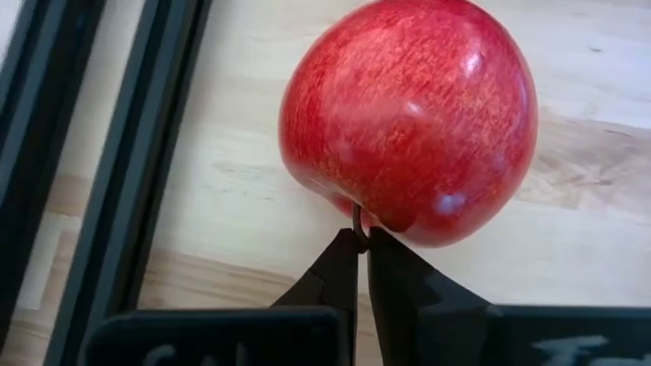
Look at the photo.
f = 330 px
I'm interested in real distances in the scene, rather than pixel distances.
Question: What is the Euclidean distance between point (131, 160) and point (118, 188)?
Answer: 1.3 cm

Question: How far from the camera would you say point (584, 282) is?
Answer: 14.5 cm

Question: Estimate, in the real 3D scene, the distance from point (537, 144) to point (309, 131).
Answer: 11.9 cm

